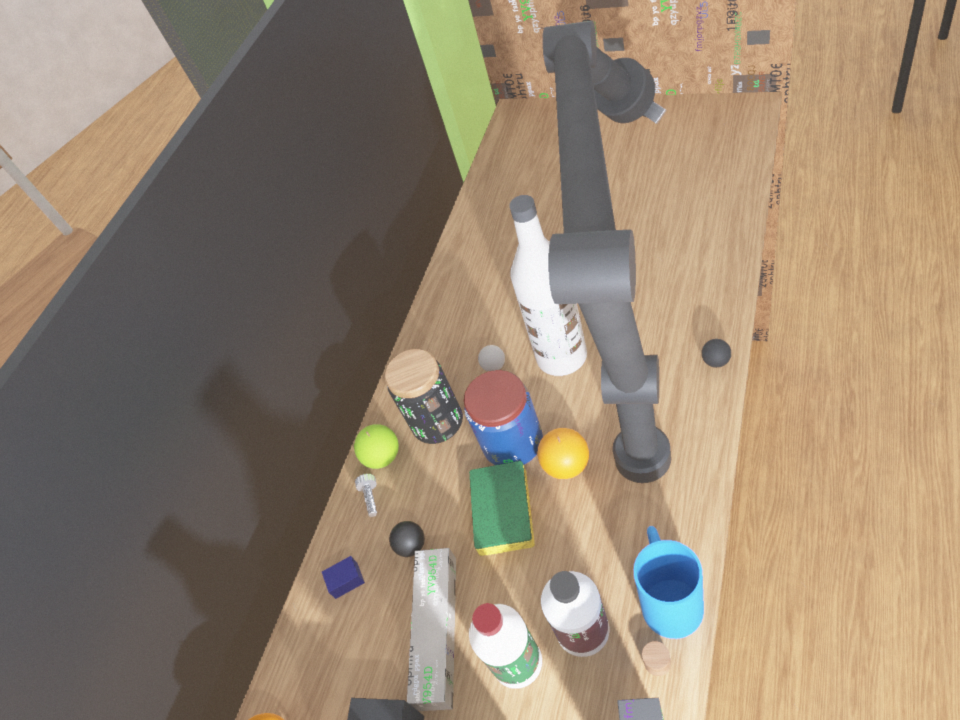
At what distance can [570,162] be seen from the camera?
27.73 inches

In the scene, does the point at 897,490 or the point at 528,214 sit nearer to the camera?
the point at 528,214

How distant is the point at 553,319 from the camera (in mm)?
1032

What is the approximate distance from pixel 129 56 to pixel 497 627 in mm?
3504

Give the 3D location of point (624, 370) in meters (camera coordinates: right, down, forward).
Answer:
(0.144, 0.010, 0.779)

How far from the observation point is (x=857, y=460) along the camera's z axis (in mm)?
1710

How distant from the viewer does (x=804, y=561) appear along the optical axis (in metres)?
1.61

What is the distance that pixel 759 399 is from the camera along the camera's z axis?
1855mm

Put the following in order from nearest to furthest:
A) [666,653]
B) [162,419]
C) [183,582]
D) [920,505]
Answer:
[666,653] → [162,419] → [183,582] → [920,505]

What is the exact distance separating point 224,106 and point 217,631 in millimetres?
740

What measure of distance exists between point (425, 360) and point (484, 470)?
16.6cm

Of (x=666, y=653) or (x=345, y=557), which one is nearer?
(x=666, y=653)

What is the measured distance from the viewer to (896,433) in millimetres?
1725

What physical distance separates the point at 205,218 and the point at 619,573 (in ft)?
2.29

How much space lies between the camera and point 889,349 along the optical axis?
1.85 meters

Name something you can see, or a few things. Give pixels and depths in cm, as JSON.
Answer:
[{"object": "bottle", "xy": [535, 301], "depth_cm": 100.5}, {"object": "jar", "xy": [423, 396], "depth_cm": 102.2}]

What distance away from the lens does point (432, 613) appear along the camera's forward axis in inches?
36.53

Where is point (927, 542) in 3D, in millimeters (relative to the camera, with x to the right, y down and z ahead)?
(903, 368, 1575)
